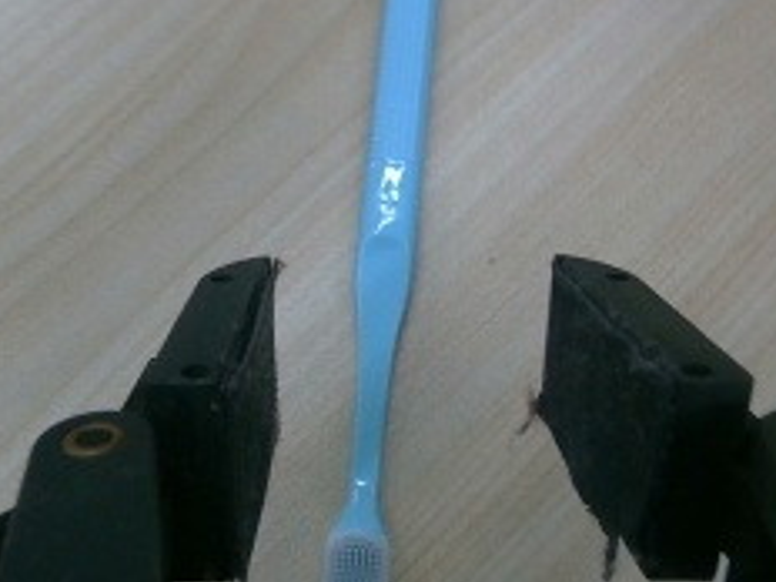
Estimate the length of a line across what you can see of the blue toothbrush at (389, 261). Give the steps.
Actual size ~ 1.1 cm
Edges: (360, 259), (414, 263)
Apparent size = sqrt((414 - 360)**2 + (263 - 259)**2) = 54 px
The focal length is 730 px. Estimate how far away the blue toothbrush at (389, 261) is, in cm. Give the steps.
Distance = focal length * actual size / apparent size = 730 * 1.1 / 54 = 14.9 cm
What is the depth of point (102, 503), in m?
0.06
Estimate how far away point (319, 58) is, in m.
0.17
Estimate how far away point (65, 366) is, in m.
0.16
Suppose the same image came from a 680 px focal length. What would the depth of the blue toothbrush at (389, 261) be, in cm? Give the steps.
Distance = focal length * actual size / apparent size = 680 * 1.1 / 54 = 13.9 cm
